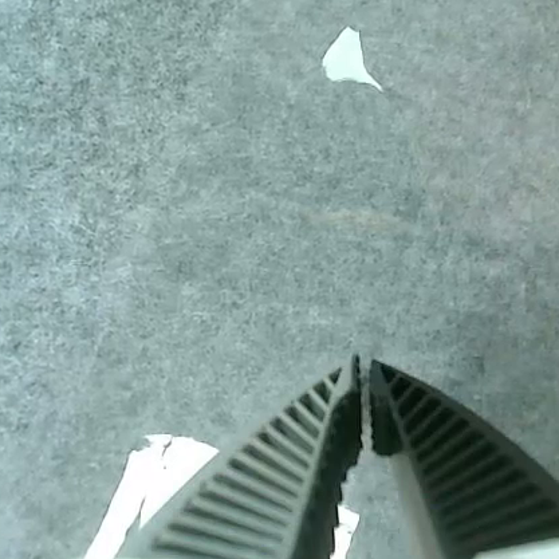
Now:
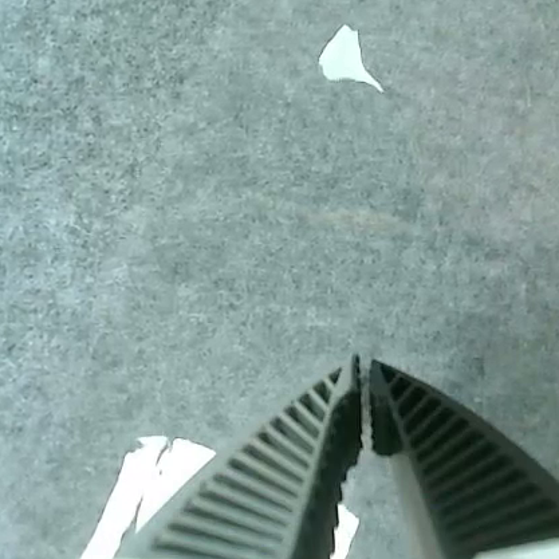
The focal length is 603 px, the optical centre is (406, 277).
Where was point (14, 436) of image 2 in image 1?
[19, 433]
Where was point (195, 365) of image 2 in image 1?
[198, 362]
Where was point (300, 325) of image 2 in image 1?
[303, 323]
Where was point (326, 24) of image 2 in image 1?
[329, 27]
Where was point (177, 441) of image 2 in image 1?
[180, 439]
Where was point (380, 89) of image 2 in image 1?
[381, 90]
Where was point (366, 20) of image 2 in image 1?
[368, 23]
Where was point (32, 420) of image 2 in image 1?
[38, 417]
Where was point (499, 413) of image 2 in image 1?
[499, 410]
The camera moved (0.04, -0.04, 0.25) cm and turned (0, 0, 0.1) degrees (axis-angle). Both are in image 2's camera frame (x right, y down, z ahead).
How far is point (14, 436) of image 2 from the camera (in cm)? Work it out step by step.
Same point in image 1: (19, 433)
Lens distortion: small
Without the rotation = (19, 433) rotated by (0, 0, -0.1) degrees = (19, 434)
Shift in x = 19 - 14 = 5 px, too small to triangulate
Depth ≈ 18.6 cm
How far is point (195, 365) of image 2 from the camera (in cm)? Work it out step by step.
Same point in image 1: (198, 362)
Lens distortion: small
Without the rotation = (198, 362) rotated by (0, 0, -0.1) degrees = (198, 362)
Shift in x = 198 - 195 = 3 px, too small to triangulate
Depth ≈ 18.6 cm
